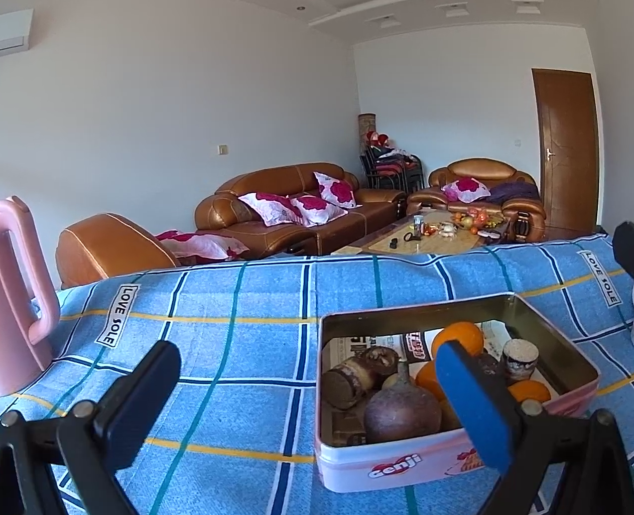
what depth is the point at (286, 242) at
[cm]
About 202.4 centimeters
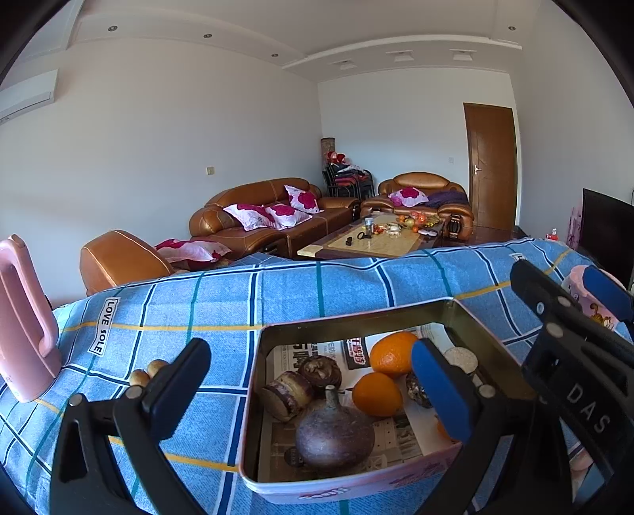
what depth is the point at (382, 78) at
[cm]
About 314.0 centimeters
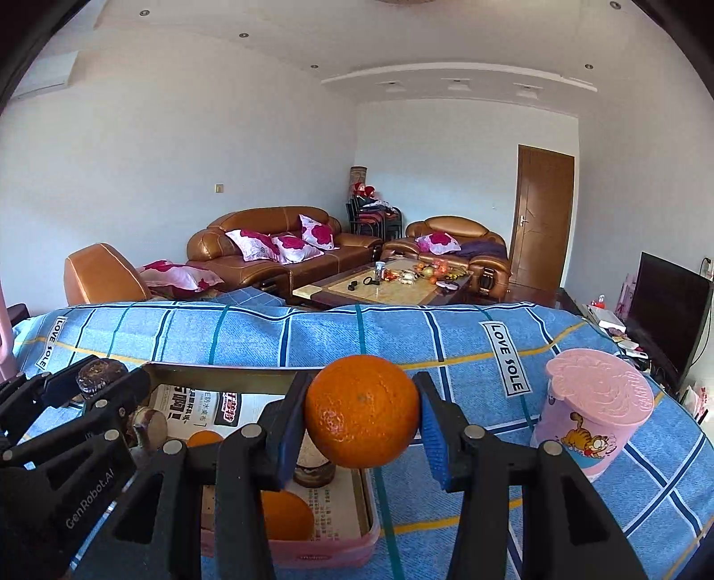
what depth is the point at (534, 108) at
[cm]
About 267.8 centimeters
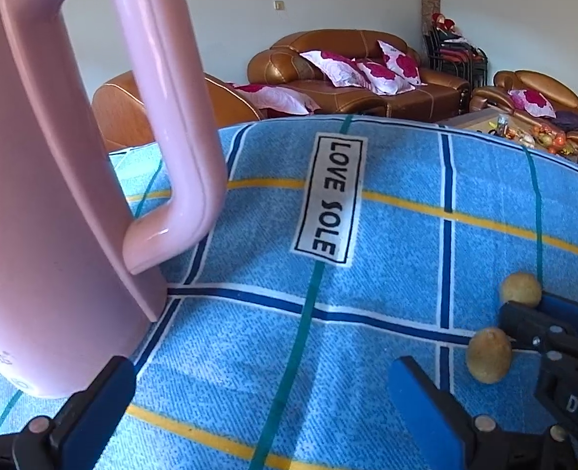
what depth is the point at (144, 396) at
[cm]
About 12.3 centimeters
